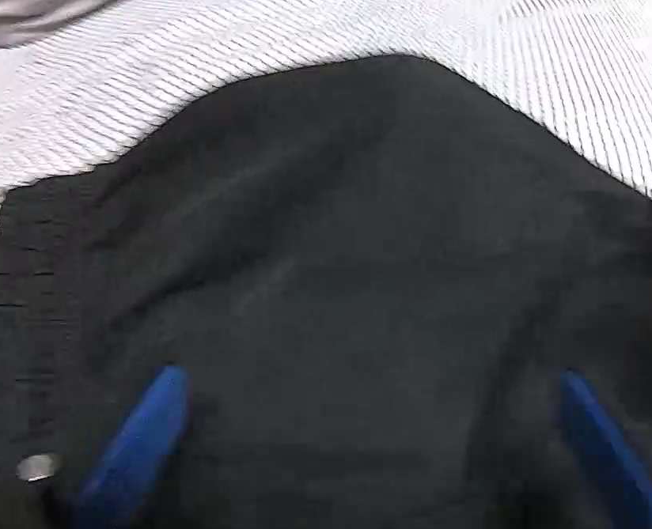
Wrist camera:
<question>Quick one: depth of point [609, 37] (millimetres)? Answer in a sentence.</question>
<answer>From the lens, point [609, 37] is about 394 millimetres away.</answer>
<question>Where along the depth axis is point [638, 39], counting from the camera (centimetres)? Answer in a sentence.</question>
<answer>The range from the camera to point [638, 39] is 39.5 centimetres.</answer>
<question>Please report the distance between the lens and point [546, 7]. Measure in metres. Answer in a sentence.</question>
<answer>From where the picture was taken, point [546, 7] is about 0.439 metres away.</answer>
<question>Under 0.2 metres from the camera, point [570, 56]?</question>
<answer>No.</answer>
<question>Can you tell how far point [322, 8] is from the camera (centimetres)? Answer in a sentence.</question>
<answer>In this image, the depth of point [322, 8] is roughly 45.2 centimetres.</answer>
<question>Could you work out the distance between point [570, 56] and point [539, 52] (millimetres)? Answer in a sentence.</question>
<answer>The distance separating point [570, 56] and point [539, 52] is roughly 30 millimetres.</answer>
